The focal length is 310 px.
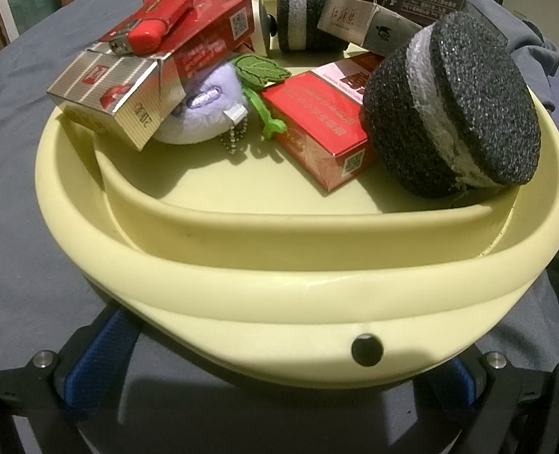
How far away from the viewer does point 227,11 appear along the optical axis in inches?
3.91

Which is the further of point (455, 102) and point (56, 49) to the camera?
point (56, 49)

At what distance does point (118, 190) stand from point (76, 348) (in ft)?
0.171

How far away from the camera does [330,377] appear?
0.191ft

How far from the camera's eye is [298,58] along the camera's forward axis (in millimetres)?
171

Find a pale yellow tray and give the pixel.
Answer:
(308, 273)

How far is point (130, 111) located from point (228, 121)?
0.040 metres

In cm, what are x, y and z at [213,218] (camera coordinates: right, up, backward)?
(-1.7, 0.2, -7.6)

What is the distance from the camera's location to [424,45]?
0.251 feet

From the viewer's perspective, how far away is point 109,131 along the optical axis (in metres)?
0.095

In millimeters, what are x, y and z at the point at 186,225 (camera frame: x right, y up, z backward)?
(-24, 0, -77)

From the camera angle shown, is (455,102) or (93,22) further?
(93,22)

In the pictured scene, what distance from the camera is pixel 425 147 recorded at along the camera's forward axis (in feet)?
0.294

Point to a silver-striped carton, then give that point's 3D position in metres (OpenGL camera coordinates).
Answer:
(114, 90), at (-0.057, 0.046, -0.085)

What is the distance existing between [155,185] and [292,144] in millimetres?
61

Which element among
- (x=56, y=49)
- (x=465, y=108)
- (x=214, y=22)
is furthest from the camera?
(x=56, y=49)

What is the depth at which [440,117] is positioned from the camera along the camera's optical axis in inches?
3.05

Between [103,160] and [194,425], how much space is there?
100mm

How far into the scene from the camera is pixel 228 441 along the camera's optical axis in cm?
8.5
